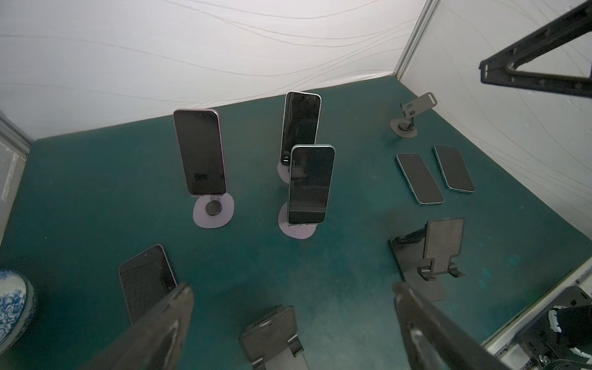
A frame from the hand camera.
Q1. Relative to my fingertips, how far to the side is the phone located at (196, 122)?
Options: right by 6 inches | left by 6 inches
A1. left by 6 inches

Q2. To point directly at the phone located at (196, 122), which way does the arm need to shift in the wrist camera view, upward or downward?
Options: up | down
A2. up

Q3. Give the along-axis distance from the fingertip plane to the phone located at (196, 122).
Options: 11 inches | 7 inches | 5 inches | 16 inches
A3. 11 inches

